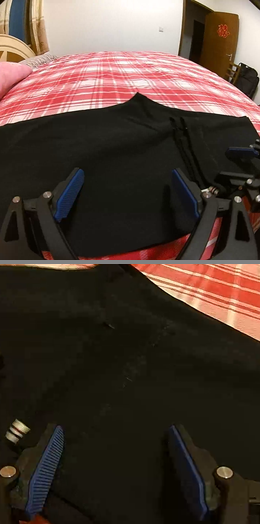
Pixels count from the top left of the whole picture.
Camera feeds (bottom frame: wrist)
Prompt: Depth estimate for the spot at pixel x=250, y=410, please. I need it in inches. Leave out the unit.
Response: 5.2

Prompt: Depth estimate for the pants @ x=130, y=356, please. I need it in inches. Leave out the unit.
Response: 6.1

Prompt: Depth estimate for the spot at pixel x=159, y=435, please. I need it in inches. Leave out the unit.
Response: 5.0

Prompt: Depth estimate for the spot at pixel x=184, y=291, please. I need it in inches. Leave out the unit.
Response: 8.7

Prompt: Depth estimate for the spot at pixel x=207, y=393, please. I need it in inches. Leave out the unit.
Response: 5.5

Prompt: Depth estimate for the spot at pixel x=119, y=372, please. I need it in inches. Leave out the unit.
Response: 5.9

